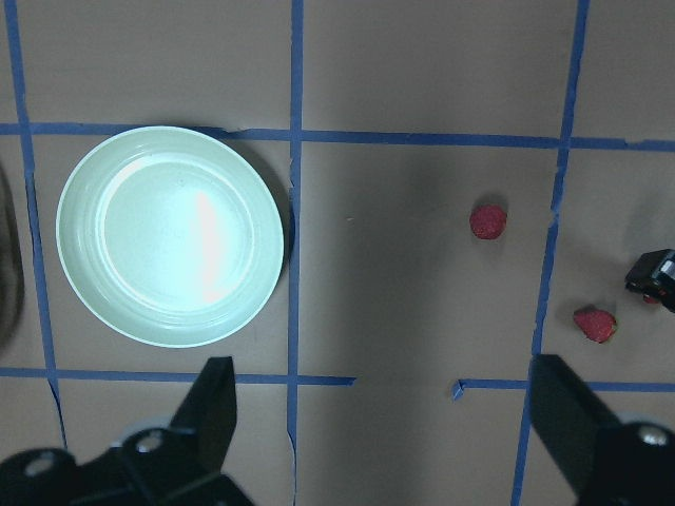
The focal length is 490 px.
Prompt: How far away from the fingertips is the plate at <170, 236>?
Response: ~33.6 cm.

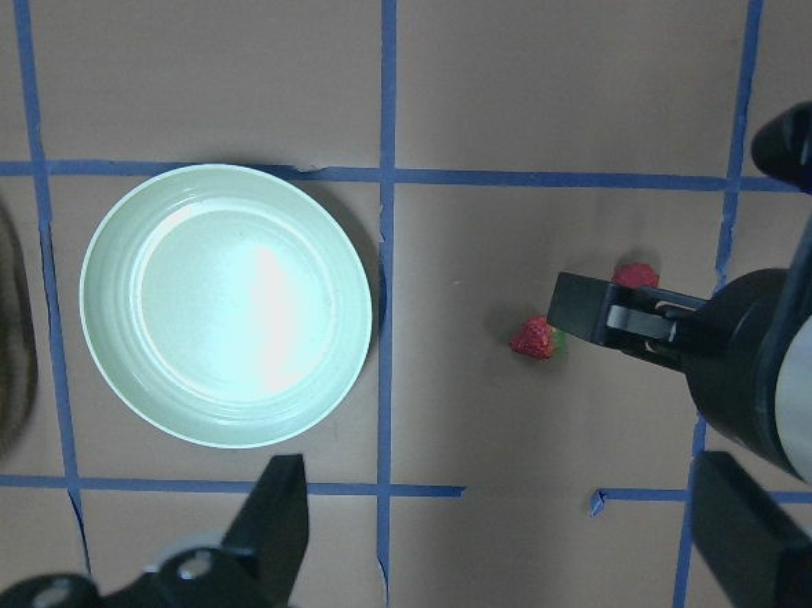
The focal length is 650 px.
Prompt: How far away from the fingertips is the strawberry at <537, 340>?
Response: ~28.1 cm.

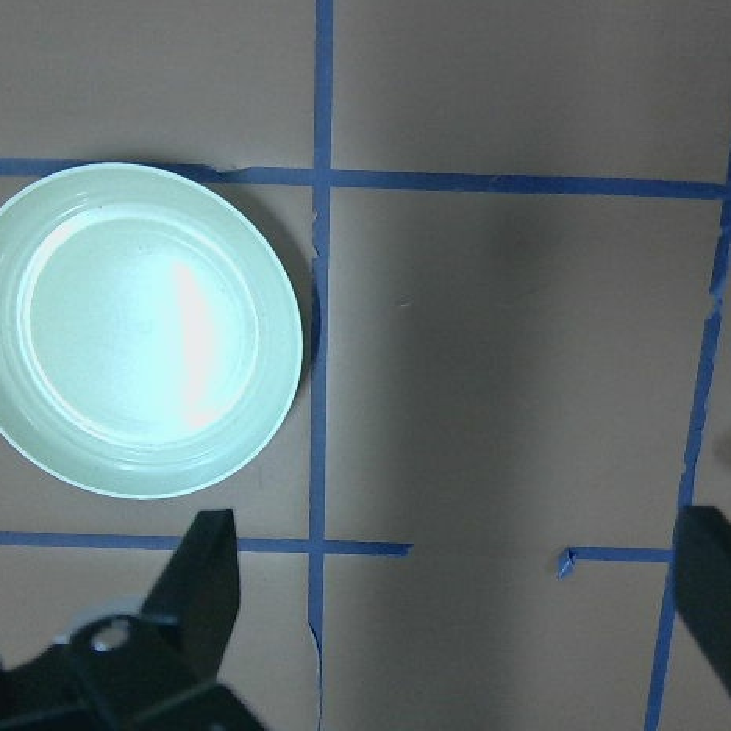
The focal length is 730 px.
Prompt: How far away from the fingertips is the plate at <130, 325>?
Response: ~32.8 cm.

